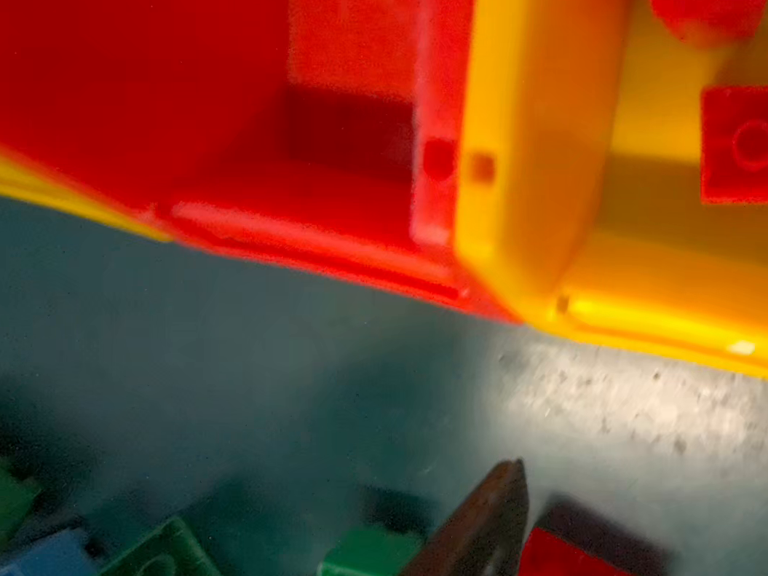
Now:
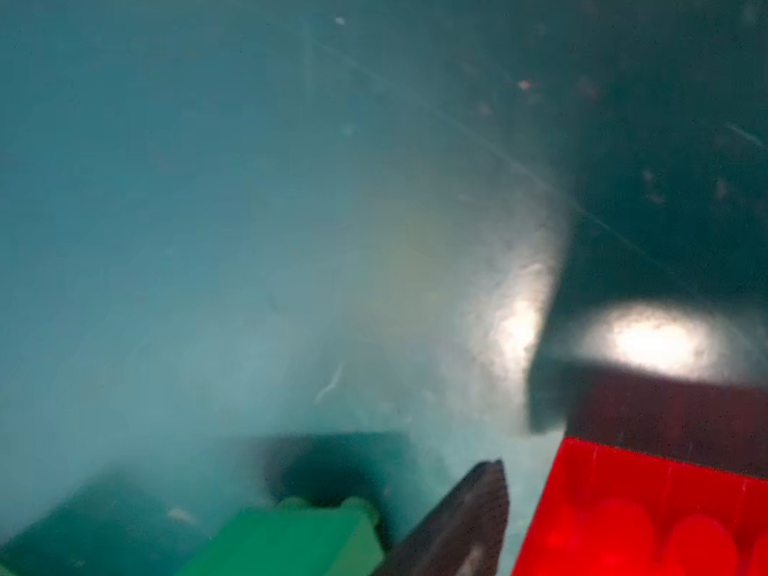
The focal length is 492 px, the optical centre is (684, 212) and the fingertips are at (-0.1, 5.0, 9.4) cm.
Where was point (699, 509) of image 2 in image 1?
out of view
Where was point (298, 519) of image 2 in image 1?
[386, 536]
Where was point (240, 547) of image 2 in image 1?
[358, 545]
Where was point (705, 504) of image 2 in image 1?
out of view
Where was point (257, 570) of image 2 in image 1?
[368, 560]
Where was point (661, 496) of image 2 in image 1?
[574, 568]
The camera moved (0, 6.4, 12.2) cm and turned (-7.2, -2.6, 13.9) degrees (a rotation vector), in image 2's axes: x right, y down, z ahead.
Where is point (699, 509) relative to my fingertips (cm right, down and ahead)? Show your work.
Same point in image 1: out of view, so can't triangulate
Estimated depth ~ 9.7 cm
Right of the camera ~ 0.3 cm
Down from the camera ~ 5.5 cm
From the fingertips = (right, down, depth) - fingertips = (0.3, 5.5, 9.7) - (-0.1, 5.0, 9.4) = (0.4, 0.5, 0.3) cm
Between the fingers? yes
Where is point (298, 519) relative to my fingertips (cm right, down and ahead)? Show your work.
Same point in image 1: (386, 536)
Lens distortion: small
With the camera's turn undone = (386, 536) rotated by (7.2, 2.6, -13.9) degrees = (507, 500)
Shift in x = 507 - 298 = 209 px
Pixels from centre = 507 - 684 = -177 px
Depth = (focal length * move right - pixels from centre * move ahead) / shift = (492 * 0 - (-177) * 12.2) / 209 = (0 - (-2159.4)) / 209 = 2159.4 / 209 = 10.3 cm
Right of the camera ~ -8.1 cm
Down from the camera ~ 6.0 cm
From the fingertips = (right, down, depth) - fingertips = (-8.1, 6.0, 10.3) - (-0.1, 5.0, 9.4) = (-8.0, 1.0, 0.9) cm
Between the fingers? no
